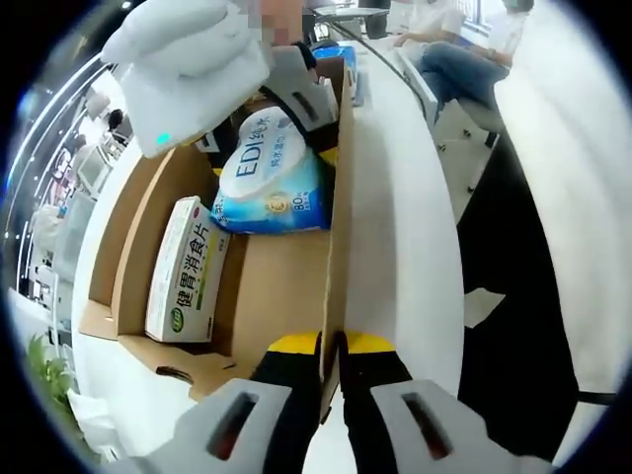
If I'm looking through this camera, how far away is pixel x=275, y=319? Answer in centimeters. 15.7 cm
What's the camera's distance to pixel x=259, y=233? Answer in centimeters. 17.9 cm
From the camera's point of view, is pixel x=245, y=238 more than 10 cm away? yes
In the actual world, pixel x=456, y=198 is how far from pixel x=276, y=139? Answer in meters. 1.166 m
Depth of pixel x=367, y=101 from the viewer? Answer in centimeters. 25.1 cm
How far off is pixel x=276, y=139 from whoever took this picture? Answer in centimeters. 15.4 cm
